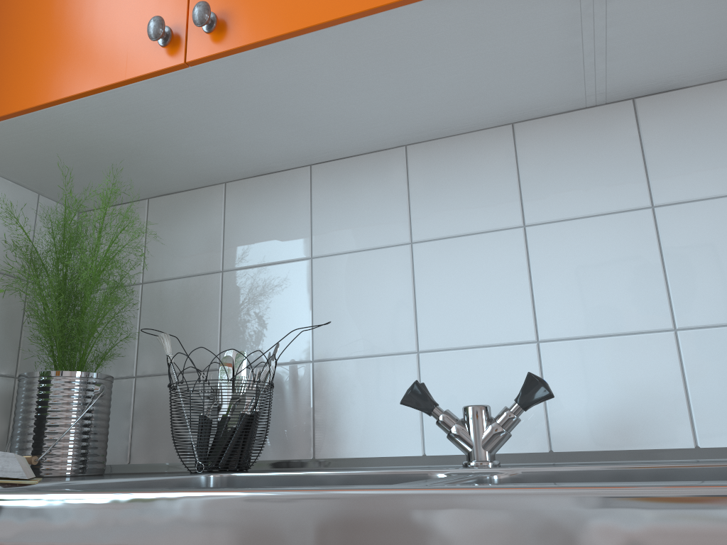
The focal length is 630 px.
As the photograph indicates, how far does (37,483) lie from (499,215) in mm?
750

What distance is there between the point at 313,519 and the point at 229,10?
749 millimetres

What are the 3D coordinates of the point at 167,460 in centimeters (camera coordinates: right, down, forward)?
(-32, 35, 113)

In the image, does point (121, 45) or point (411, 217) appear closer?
point (121, 45)

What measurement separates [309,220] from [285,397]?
322mm

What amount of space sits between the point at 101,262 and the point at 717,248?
0.94 meters

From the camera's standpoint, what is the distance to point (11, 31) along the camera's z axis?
1.05m

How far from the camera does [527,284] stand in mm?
979

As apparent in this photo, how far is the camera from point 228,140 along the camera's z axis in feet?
3.59

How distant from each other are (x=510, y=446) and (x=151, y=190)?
2.77 ft

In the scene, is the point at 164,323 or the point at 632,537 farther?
the point at 164,323

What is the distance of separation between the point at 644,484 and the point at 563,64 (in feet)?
2.49

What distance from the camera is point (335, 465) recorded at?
1.01 m

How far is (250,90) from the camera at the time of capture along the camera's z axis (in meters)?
0.95

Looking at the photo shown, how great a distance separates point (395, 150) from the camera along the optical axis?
3.70ft

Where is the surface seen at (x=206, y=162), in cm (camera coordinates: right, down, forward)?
(-26, -19, 117)

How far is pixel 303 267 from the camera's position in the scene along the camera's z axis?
3.73 ft

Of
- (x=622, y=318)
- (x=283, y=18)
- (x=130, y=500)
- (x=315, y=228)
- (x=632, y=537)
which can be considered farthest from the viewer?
(x=315, y=228)

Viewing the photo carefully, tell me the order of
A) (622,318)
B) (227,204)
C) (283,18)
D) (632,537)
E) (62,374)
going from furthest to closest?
(227,204), (62,374), (622,318), (283,18), (632,537)

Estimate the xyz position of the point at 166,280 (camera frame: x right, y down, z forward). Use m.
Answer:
(-0.35, 0.03, 1.25)

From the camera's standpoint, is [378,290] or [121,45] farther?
[378,290]

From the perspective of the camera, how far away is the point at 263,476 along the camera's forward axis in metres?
0.87

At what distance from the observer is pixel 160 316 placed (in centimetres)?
122
